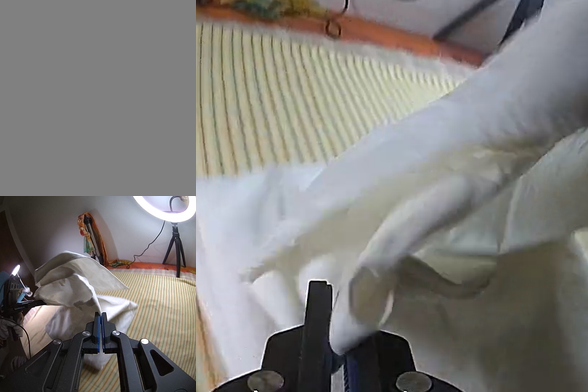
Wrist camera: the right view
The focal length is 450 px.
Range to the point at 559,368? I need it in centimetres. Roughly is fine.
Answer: 22 centimetres, roughly.
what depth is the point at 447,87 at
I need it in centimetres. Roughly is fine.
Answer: Approximately 47 centimetres.
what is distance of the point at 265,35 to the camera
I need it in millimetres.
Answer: I'd estimate 382 millimetres.
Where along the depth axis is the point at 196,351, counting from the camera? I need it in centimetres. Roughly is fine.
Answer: The point at 196,351 sits about 18 centimetres away.
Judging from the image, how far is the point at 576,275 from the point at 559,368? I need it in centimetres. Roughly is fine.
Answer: Looks like 6 centimetres.
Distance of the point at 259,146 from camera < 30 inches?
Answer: Yes.
